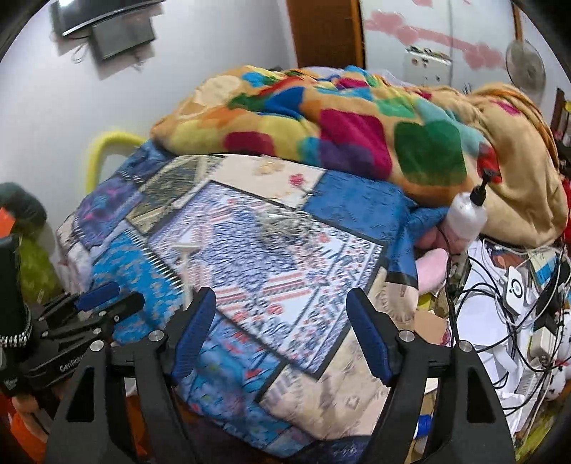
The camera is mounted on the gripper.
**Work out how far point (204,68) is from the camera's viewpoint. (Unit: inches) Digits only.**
50

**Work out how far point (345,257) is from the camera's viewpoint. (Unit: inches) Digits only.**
10

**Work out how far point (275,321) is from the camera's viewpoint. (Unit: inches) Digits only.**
9

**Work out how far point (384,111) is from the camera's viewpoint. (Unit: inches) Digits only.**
14

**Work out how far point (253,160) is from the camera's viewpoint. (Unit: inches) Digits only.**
16

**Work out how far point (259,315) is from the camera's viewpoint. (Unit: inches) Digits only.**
9

